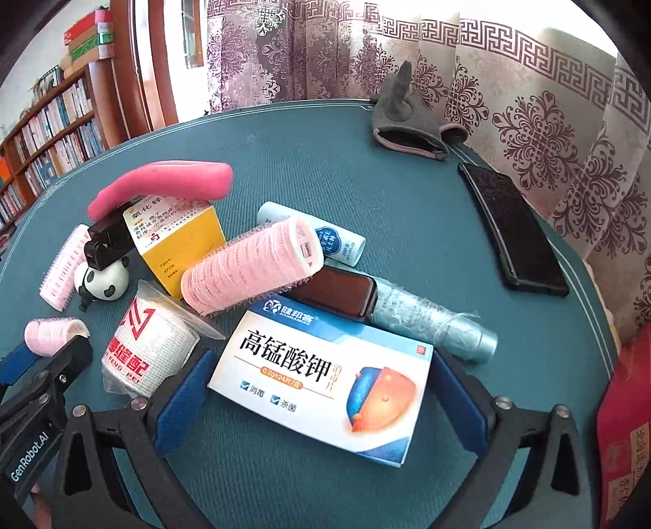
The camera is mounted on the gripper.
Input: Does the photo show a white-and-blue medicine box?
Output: Yes.
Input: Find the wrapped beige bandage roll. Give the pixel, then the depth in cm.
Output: (x=143, y=350), 7.8 cm
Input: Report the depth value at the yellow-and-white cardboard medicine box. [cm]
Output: 11.0 cm.
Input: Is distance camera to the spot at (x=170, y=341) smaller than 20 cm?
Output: Yes.
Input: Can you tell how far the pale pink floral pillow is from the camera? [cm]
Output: Pale pink floral pillow not visible.
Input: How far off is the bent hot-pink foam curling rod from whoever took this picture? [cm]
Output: 10.3 cm.
